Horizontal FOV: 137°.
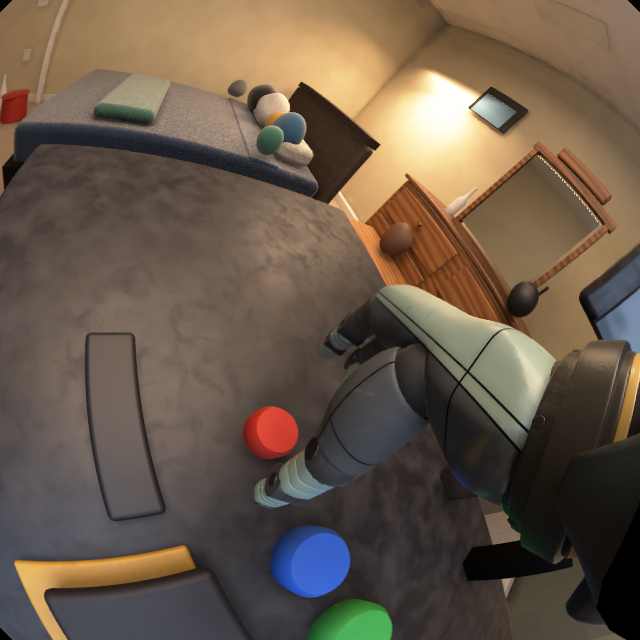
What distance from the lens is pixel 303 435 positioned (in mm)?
268

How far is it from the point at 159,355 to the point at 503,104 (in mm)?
2676

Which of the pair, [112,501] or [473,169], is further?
[473,169]

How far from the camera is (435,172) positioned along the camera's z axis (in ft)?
6.365

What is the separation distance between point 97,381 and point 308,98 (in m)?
2.660

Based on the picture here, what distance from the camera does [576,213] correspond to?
0.766m

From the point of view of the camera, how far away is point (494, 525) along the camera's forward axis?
2.791ft

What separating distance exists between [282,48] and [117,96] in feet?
5.964

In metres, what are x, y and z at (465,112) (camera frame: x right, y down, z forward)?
(1.295, -1.847, 1.623)

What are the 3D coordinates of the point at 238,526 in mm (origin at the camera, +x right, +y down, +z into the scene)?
(-71, 179, 176)

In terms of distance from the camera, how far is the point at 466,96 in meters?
1.574

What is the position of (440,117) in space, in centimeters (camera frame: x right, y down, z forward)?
(112.5, -189.0, 181.5)

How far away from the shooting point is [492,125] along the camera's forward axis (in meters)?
1.470

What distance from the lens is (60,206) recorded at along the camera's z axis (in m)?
0.203

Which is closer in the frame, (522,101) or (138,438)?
(138,438)

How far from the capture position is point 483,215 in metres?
1.149

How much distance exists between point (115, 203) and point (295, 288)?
0.959 ft

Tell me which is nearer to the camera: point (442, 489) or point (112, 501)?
point (112, 501)

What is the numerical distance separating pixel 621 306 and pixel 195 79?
3109 mm

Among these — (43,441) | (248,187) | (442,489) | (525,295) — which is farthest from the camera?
(525,295)

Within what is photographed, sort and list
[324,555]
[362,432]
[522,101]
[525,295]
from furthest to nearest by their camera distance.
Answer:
[522,101]
[525,295]
[324,555]
[362,432]

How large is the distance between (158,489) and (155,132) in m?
1.495

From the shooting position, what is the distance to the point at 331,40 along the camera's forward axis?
162.6cm
